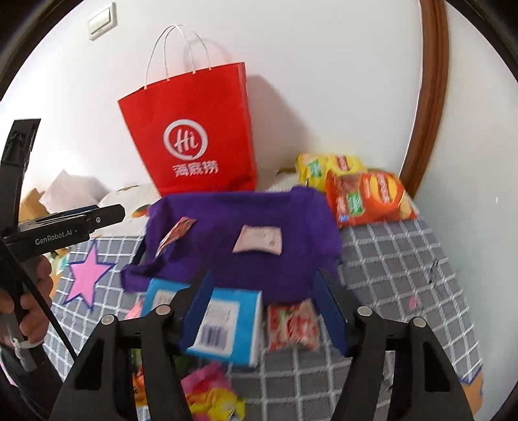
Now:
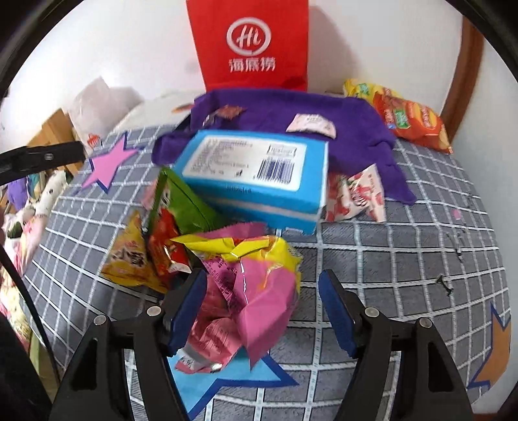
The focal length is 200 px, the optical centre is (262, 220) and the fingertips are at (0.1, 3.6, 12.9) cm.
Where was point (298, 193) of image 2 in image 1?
[231, 357]
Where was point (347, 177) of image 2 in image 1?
[287, 309]
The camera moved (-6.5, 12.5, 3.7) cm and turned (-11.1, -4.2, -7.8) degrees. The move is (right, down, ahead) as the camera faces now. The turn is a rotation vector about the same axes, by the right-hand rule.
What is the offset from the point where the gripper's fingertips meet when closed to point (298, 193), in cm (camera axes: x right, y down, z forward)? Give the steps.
In image 1: (231, 357)
Lens distortion: too large to triangulate
Depth by eye ≈ 16.1 cm
Right of the camera = (x - centre x) × depth / focal length = (298 - 262) × 16.1 / 200 = 2.9 cm
Down from the camera = (y - centre y) × depth / focal length = (193 - 220) × 16.1 / 200 = -2.2 cm
From the fingertips = (right, down, depth) - fingertips = (2.9, -2.2, 16.1) - (0.1, 3.6, 12.9) = (2.8, -5.8, 3.2) cm
Between the fingers? no
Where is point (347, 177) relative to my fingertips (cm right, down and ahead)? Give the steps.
In image 1: (287, 309)
Lens distortion: too large to triangulate
Depth by eye ≈ 22.4 cm
Right of the camera ≈ 10.4 cm
Down from the camera ≈ -5.2 cm
From the fingertips = (right, down, depth) - fingertips = (10.4, -5.2, 22.4) - (0.1, 3.6, 12.9) = (10.3, -8.8, 9.5) cm
Between the fingers? no
